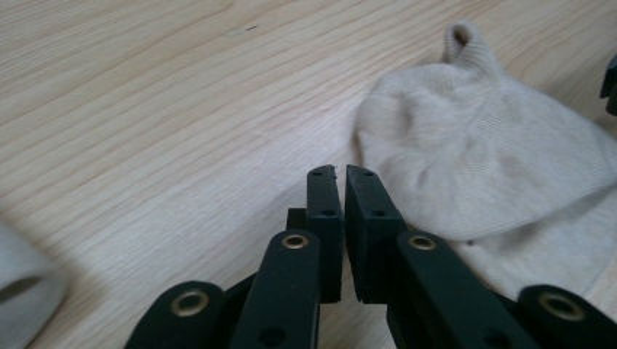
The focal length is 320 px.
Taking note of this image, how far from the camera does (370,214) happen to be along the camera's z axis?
7.3 cm

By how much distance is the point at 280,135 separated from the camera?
130 millimetres

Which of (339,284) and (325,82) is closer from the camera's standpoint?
(339,284)

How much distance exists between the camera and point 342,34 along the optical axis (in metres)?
0.160

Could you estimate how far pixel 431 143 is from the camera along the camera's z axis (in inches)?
4.48

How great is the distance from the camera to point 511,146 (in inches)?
4.51

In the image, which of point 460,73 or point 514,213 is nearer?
point 514,213

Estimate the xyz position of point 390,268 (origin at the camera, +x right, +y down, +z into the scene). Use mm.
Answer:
(19, 21, 72)

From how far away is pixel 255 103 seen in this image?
13.6 centimetres

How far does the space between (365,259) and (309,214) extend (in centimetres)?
1.7

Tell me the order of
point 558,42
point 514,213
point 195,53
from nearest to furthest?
point 514,213 → point 195,53 → point 558,42

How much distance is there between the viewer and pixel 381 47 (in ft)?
0.519

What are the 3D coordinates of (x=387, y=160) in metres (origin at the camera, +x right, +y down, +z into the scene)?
(0.028, -0.005, 0.113)

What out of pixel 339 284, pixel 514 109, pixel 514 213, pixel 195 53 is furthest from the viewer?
pixel 195 53

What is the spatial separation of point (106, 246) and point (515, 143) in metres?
0.149

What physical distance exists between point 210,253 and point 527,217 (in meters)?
0.102

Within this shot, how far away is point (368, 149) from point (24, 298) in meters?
0.114

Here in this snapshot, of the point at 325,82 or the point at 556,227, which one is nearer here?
the point at 556,227

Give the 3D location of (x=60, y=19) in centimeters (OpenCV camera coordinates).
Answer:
(-11.9, -7.5, 15.1)

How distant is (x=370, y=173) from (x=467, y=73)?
0.256 ft

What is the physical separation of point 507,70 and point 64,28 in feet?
0.708

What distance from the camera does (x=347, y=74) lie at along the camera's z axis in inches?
5.82

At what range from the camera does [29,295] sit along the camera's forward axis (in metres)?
0.087
